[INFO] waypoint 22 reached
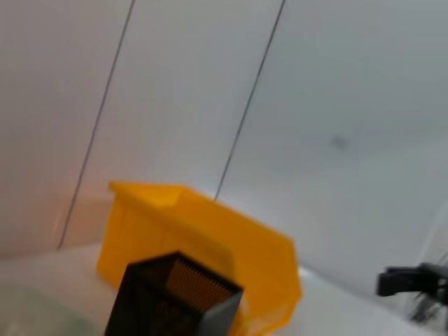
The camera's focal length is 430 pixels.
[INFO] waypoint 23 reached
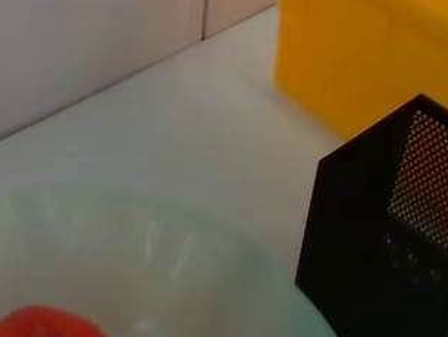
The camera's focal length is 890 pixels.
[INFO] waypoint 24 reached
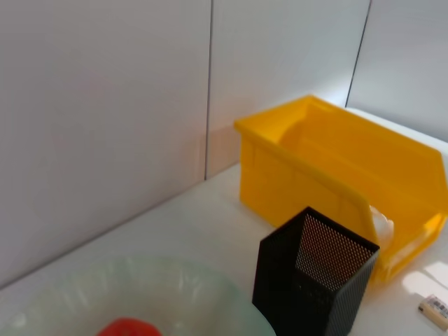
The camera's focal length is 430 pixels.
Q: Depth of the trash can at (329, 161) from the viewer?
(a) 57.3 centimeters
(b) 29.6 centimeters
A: a
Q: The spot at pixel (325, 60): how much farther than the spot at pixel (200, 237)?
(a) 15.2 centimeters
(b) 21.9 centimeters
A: b
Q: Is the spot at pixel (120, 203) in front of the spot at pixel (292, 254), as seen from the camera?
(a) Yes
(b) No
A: b
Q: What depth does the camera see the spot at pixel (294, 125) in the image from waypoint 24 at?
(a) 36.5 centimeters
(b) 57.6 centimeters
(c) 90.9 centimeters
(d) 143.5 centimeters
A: b
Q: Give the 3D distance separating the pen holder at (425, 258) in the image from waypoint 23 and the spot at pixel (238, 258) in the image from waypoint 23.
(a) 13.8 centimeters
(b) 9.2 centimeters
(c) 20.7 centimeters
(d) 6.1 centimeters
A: b
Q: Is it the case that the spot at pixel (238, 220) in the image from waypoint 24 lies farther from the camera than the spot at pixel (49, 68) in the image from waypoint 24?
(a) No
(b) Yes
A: b
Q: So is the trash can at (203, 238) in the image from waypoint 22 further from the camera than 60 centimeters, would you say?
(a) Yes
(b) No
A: b
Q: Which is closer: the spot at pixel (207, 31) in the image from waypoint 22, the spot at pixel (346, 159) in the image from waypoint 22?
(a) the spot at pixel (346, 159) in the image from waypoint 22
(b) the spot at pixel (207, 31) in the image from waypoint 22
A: b
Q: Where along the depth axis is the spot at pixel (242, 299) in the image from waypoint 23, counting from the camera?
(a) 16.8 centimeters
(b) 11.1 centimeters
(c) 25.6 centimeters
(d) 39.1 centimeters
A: d
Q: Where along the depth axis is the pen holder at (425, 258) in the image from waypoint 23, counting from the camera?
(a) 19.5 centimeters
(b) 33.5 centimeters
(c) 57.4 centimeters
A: b
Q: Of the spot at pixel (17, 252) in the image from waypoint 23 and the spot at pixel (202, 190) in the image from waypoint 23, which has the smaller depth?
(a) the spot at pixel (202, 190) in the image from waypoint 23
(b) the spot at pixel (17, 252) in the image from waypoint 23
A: b
